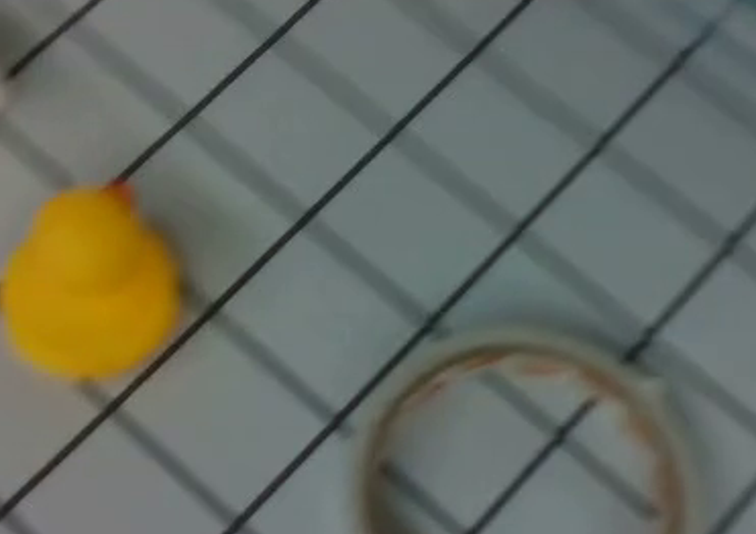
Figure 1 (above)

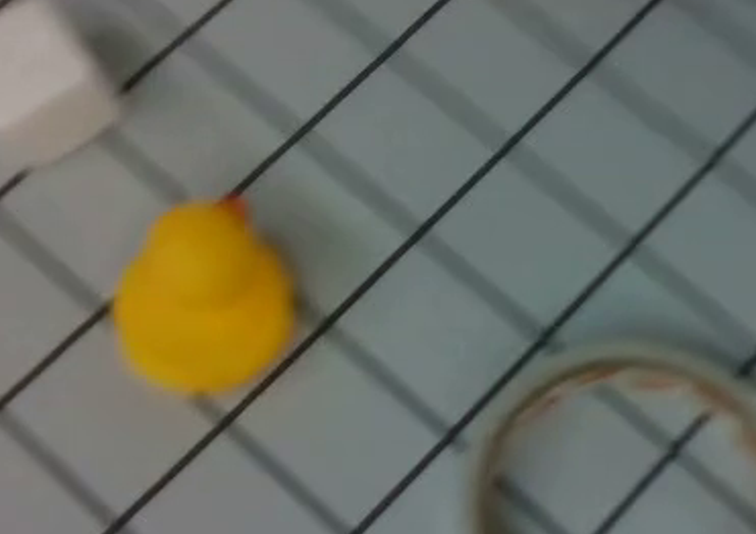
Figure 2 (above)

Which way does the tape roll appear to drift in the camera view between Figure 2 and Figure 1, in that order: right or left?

left

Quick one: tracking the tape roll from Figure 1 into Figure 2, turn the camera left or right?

right

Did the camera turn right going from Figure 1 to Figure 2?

no

